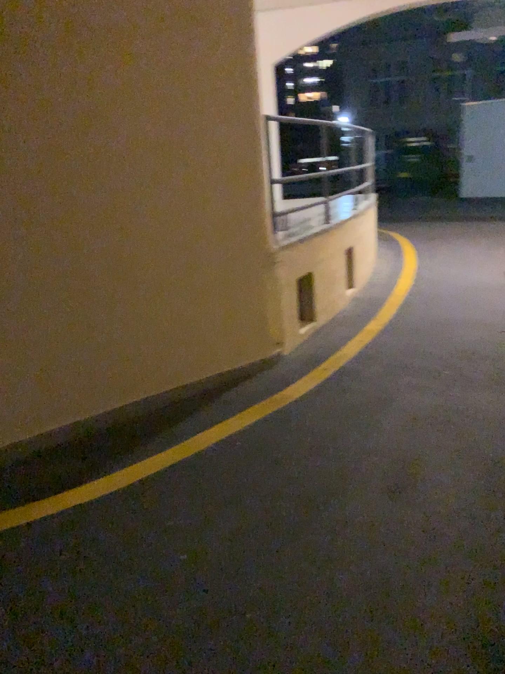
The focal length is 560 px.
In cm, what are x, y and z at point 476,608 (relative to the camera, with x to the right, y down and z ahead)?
(74, 92, 184)

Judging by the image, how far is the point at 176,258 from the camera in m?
3.69

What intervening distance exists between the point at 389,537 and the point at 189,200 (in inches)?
95.4

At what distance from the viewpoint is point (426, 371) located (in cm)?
381

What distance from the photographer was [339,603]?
1916mm

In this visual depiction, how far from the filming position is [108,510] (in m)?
2.53

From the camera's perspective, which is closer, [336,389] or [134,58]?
[134,58]

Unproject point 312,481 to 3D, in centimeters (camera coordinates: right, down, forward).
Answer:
(29, 72, 264)

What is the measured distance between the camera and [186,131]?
358cm

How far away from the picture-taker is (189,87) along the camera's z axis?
353 cm

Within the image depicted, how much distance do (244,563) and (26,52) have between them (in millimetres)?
2652

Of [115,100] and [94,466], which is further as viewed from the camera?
[115,100]

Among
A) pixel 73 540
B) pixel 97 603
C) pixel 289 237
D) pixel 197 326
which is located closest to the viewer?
pixel 97 603

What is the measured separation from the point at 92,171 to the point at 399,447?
7.44ft

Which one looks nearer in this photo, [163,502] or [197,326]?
[163,502]

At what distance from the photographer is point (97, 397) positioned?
11.4 feet

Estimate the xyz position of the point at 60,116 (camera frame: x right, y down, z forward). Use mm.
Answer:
(-1027, -1149, 3006)

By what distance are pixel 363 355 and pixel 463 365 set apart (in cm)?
72

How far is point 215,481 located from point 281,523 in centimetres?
47

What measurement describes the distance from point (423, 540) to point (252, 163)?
2.79 m

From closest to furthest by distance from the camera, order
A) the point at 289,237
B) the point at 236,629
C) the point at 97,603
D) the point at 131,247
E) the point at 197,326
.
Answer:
1. the point at 236,629
2. the point at 97,603
3. the point at 131,247
4. the point at 197,326
5. the point at 289,237

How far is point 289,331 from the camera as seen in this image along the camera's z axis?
4.76 meters

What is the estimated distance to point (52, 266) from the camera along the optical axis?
312 centimetres
